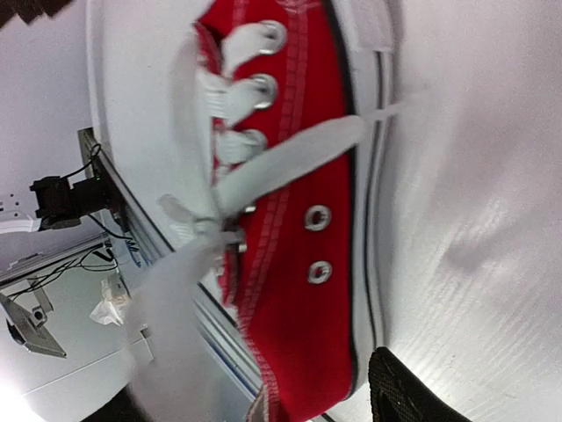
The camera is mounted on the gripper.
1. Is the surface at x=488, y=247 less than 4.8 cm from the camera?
No.
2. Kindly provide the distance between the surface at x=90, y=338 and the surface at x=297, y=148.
180.6 cm.
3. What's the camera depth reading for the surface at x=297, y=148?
9.6 cm.
